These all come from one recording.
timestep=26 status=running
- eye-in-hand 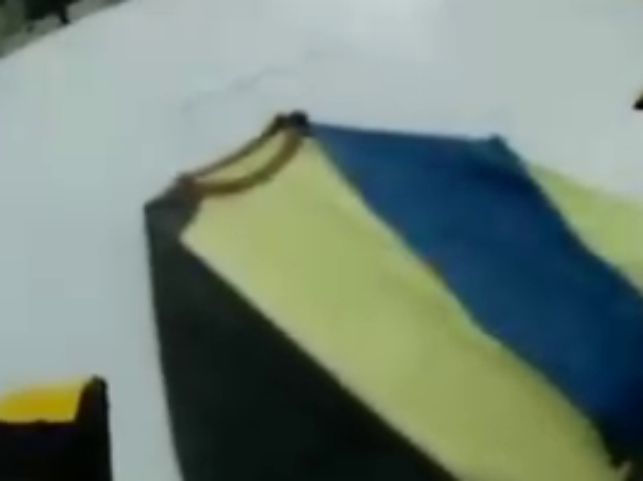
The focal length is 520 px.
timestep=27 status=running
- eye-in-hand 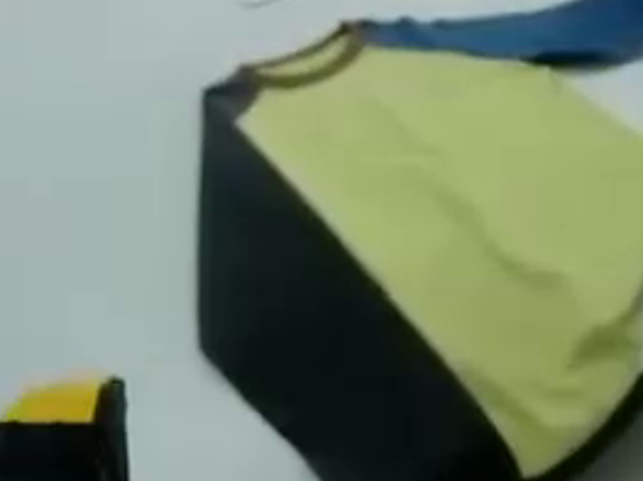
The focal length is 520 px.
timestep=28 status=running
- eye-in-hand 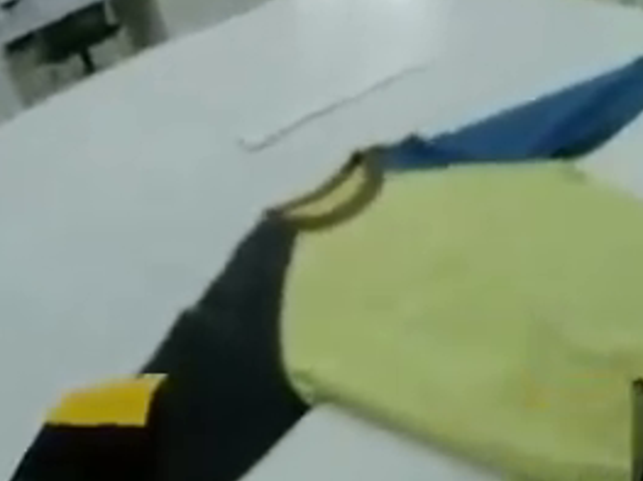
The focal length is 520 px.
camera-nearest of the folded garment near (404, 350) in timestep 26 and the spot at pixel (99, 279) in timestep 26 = The folded garment near (404, 350) in timestep 26
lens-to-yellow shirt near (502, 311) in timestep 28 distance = 36.7 cm
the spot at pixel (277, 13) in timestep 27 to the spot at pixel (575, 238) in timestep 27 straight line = 43.5 cm
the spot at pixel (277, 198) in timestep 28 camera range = 54.3 cm
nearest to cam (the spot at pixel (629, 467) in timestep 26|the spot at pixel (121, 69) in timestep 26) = The spot at pixel (629, 467) in timestep 26
